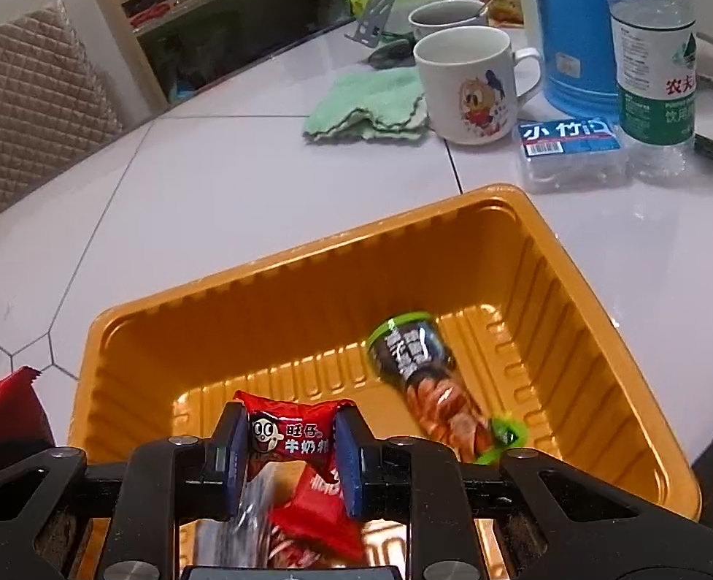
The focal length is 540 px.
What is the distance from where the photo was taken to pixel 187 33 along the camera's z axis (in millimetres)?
1349

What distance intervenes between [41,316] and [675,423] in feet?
1.659

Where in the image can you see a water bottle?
(650,23)

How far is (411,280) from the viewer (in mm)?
322

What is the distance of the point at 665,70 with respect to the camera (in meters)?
0.305

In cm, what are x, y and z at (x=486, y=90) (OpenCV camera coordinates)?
(10.7, -15.7, 40.9)

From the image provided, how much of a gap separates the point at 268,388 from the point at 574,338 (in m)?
0.184

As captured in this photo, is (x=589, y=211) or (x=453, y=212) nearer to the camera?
(x=453, y=212)

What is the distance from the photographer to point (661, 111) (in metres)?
0.327

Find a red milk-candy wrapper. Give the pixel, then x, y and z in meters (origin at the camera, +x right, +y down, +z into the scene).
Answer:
(293, 432), at (-0.015, 0.036, 0.133)

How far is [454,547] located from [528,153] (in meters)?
0.365

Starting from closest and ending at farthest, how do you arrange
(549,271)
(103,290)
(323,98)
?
(549,271)
(103,290)
(323,98)

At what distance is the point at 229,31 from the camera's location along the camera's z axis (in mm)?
1402

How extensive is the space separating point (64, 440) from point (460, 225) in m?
0.304

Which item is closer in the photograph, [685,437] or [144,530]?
[144,530]

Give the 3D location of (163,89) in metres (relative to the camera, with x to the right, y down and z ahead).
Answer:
(-0.422, -0.451, 1.110)

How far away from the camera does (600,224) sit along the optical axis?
362 millimetres

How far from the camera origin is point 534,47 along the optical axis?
54.6 cm

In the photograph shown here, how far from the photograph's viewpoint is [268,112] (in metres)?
0.606
